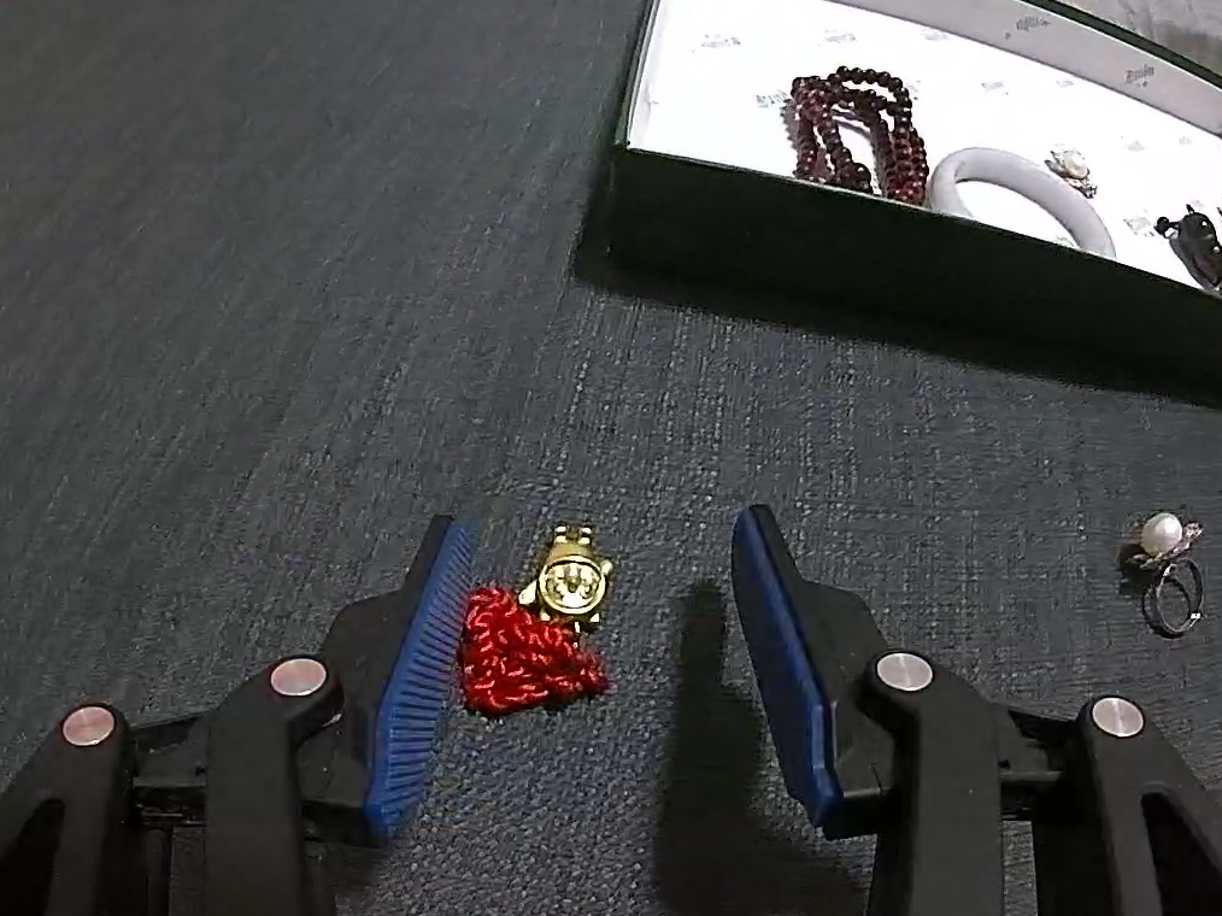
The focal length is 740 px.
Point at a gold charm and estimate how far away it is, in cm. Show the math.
Position in the image: (569, 585)
Endpoints: (541, 560), (605, 596)
Apparent size = √((605 - 541)² + (596 - 560)²) = 73 px
Real size ≈ 1.3 cm
Depth = focal length · real size / apparent size = 740 · 1.3 / 73 = 13.2 cm
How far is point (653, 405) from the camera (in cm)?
16.0
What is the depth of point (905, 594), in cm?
13.4
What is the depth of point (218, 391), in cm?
15.2
